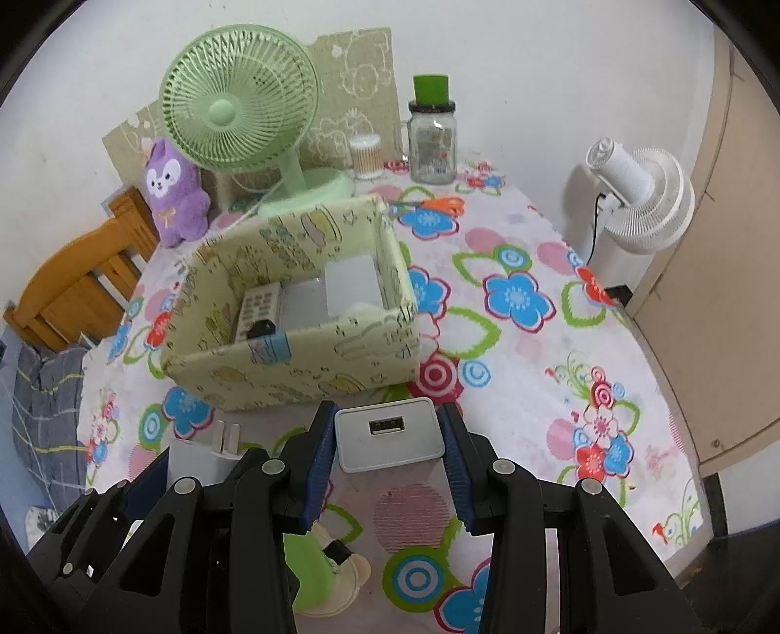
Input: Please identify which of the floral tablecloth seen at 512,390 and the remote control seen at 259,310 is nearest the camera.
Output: the floral tablecloth
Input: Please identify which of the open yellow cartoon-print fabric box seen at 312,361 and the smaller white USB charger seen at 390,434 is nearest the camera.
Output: the smaller white USB charger
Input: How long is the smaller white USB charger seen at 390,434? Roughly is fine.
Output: 4 cm
